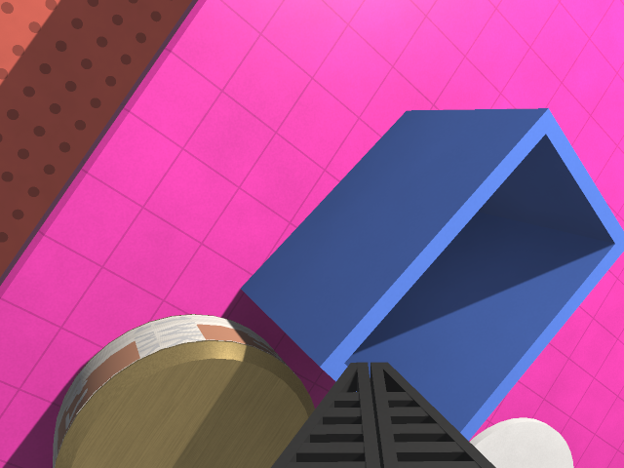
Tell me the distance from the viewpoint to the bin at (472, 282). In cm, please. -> Close to 21.0 centimeters.
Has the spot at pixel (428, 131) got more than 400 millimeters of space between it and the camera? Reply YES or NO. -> NO
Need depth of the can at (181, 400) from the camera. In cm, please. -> It's roughly 17.3 centimeters from the lens.
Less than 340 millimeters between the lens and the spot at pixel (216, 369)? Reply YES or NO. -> YES
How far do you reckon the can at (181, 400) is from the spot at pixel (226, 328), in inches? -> 1.2 inches or so.
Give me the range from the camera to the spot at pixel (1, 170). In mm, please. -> The spot at pixel (1, 170) sits about 704 millimeters away.
